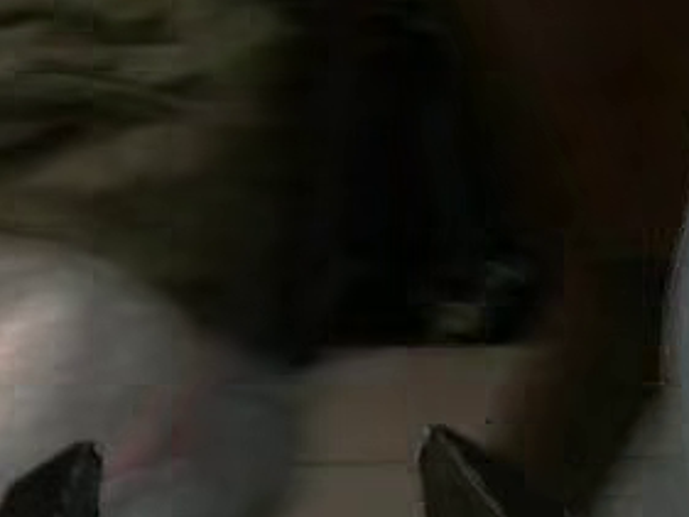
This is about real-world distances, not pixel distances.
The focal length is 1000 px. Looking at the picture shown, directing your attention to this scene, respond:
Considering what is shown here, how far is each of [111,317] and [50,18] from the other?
0.300 m

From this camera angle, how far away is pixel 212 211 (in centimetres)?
97.1

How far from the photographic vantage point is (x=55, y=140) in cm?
91.4

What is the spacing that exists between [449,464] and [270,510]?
923mm

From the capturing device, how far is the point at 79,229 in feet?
3.029

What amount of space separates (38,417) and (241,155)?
0.322m

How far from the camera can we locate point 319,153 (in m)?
1.026

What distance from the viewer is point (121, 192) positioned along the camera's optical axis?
3.030 feet

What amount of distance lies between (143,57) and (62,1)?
4.03 inches

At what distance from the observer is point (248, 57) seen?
982 mm

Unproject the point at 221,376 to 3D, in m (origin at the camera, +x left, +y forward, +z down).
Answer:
(0.117, 0.949, 0.113)

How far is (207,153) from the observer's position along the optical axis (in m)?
0.939

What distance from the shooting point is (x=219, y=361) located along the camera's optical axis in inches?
37.40

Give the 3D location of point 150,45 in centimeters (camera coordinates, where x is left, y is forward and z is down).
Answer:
(18.8, 97.0, -20.7)

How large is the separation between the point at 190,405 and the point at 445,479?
2.614 ft

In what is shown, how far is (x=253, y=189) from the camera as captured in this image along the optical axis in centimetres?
99.3

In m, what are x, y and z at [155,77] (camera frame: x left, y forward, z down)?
(0.174, 0.917, -0.167)
